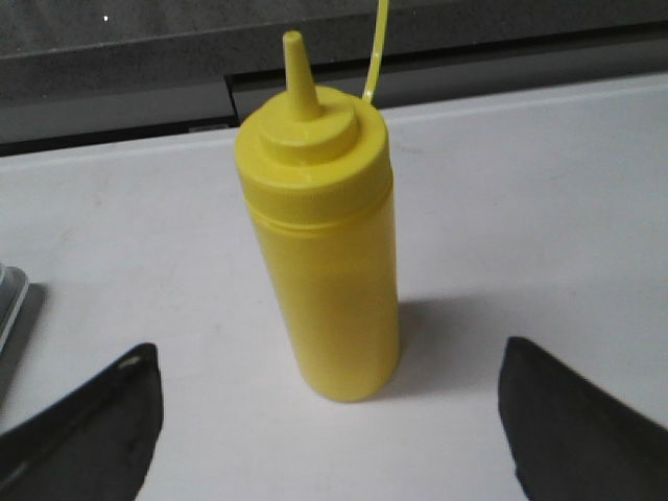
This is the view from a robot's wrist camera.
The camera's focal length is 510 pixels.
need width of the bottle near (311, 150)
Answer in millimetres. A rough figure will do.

around 56 millimetres

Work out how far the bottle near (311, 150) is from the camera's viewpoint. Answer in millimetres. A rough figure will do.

around 181 millimetres

